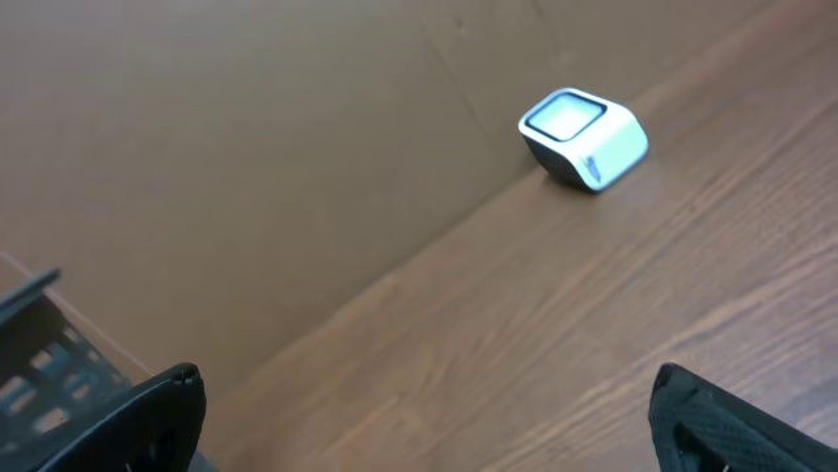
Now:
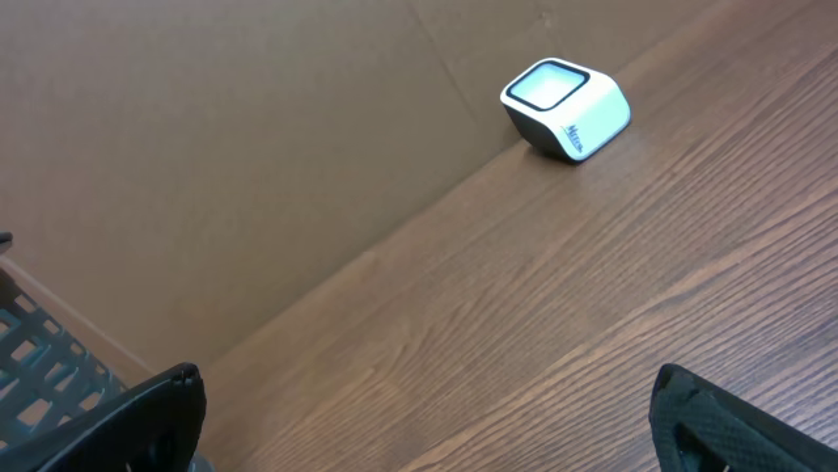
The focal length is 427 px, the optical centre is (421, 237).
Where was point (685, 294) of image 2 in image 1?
[709, 331]
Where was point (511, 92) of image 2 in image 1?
[529, 122]
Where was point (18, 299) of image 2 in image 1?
[69, 332]
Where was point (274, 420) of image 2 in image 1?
[298, 445]
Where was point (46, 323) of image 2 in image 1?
[92, 355]
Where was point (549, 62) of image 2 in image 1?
[566, 93]
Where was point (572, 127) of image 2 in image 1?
[591, 158]
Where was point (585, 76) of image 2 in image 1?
[603, 108]
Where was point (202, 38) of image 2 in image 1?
[232, 73]
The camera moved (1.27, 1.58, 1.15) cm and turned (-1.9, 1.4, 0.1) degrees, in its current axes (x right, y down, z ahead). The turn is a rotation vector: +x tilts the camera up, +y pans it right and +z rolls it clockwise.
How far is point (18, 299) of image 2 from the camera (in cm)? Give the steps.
In image 1: (69, 332)
Lens distortion: small
Corrected for the turn = (69, 332) rotated by (1.9, -1.4, -0.1) degrees = (54, 320)
Parallax in x = 54 − 18 = 36 px
Pixels from centre = 54 − 421 = -367 px
Depth = (focal length × move right − pixels from centre × move ahead) ÷ parallax = (427 × 1.27 − (-367) × 1.15) ÷ 36 = (542.29 − (-422.05)) ÷ 36 = 964.34 ÷ 36 = 26.8 cm
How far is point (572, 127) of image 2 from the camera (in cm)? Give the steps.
In image 1: (591, 158)
Lens distortion: small
Corrected for the turn = (591, 158) rotated by (1.9, -1.4, -0.1) degrees = (580, 144)
Parallax in y = 144 − 127 = 17 px
Pixels from centre = 144 − 237 = -93 px
Depth = (focal length × move down − pixels from centre × move ahead) ÷ parallax = (427 × 1.58 − (-93) × 1.15) ÷ 17 = (674.66 − (-106.95)) ÷ 17 = 781.61 ÷ 17 = 46.0 cm
